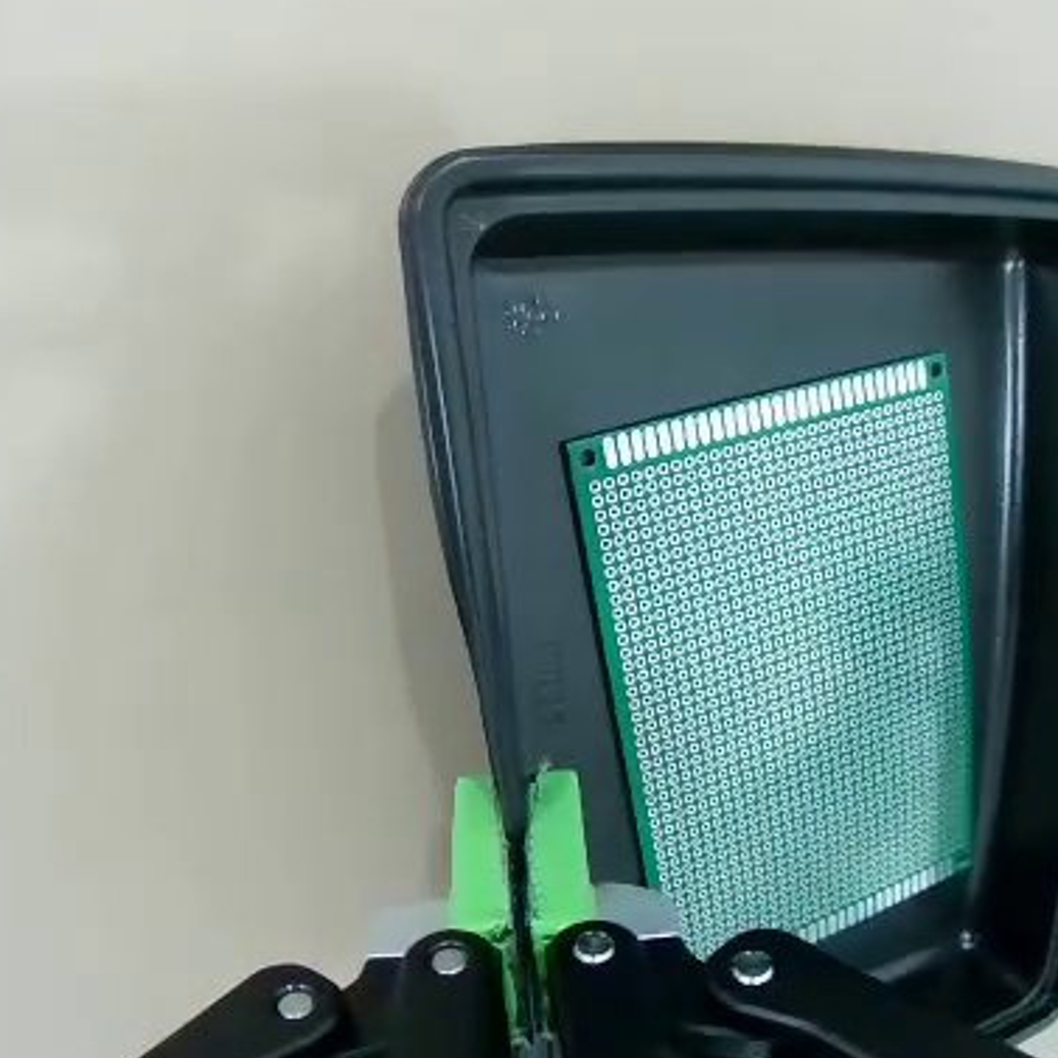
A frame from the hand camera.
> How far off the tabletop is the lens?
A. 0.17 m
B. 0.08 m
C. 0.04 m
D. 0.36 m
A.
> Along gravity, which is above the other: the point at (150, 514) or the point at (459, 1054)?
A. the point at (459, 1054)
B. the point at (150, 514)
A.
